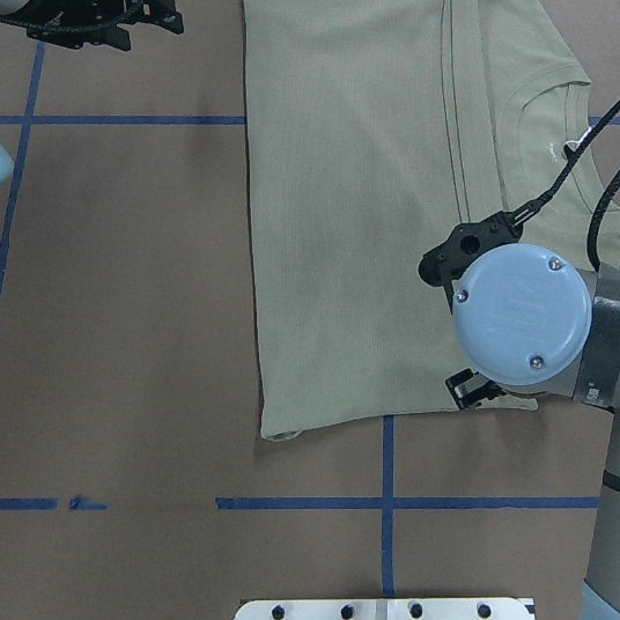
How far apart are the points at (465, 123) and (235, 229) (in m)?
0.275
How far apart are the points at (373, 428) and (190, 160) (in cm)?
35.3
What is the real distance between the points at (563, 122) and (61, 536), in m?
0.647
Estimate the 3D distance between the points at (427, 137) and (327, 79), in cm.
12.9
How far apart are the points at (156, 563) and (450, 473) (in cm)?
28.0
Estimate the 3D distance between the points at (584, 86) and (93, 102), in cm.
54.9
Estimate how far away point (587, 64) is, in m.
0.927
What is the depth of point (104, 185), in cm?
86.5
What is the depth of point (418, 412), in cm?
78.6
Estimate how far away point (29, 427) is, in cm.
77.7
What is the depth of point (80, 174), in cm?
86.9
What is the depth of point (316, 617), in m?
0.708
